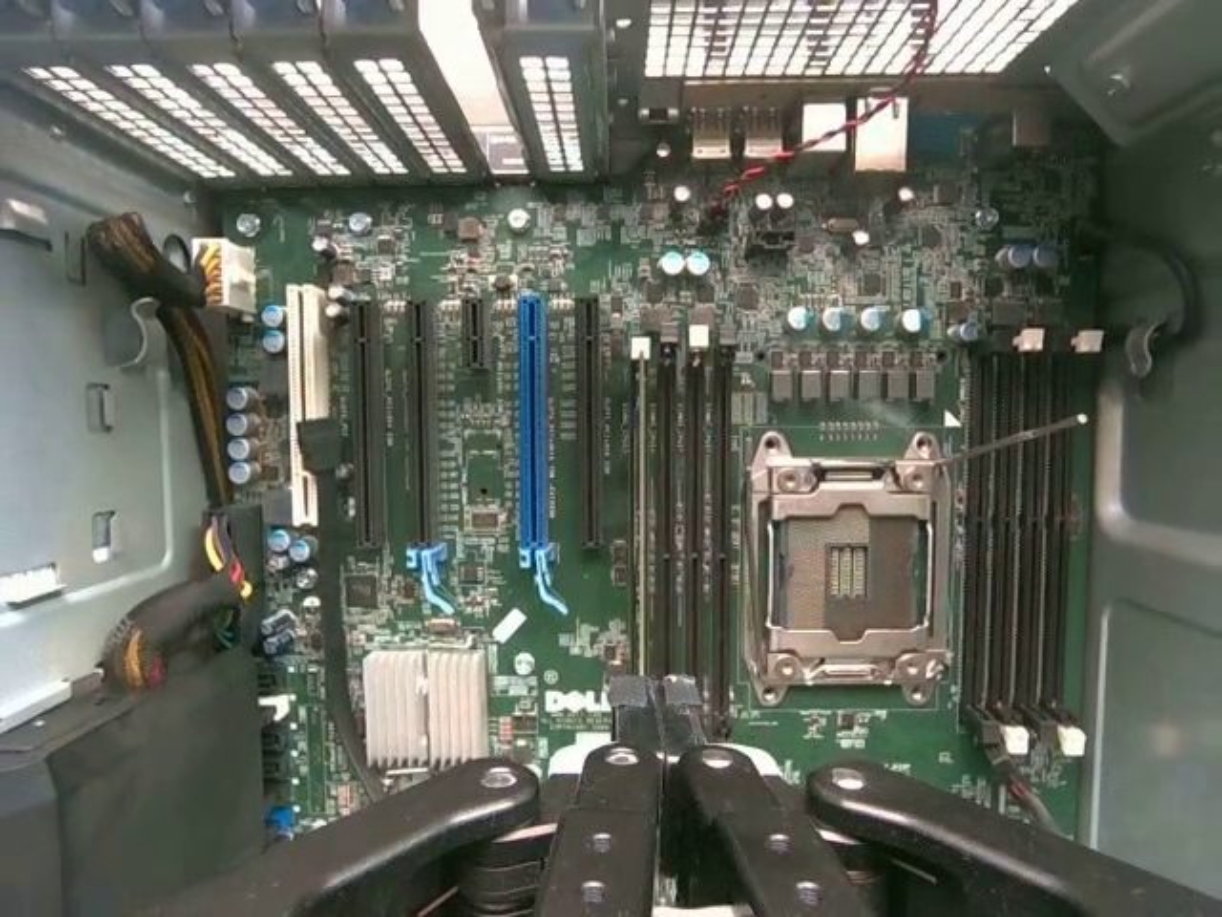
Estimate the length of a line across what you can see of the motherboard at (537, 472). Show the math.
Physical size ≈ 32.1 cm
Endpoints: (232, 473), (1089, 471)
Apparent size = sqrt((1089 - 232)^2 + (473 - 471)^2) = 857 px
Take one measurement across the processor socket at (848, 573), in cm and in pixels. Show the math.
Physical size ≈ 8.5 cm
Endpoints: (848, 459), (848, 684)
Apparent size = 684 - 459 = 225 px
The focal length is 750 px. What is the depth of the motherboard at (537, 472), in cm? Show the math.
Depth = focal length * physical size / apparent size = 750 * 32.1 / 857 = 28.1 cm
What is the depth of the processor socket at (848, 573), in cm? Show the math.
Depth = focal length * physical size / apparent size = 750 * 8.5 / 225 = 28.3 cm
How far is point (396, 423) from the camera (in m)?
0.28
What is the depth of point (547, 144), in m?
0.24
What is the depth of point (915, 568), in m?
0.28
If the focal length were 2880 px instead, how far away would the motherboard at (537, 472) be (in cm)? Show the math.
Depth = focal length * physical size / apparent size = 2880 * 32.1 / 857 = 107.9 cm
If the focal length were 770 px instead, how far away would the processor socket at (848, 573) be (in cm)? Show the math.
Depth = focal length * physical size / apparent size = 770 * 8.5 / 225 = 29.1 cm
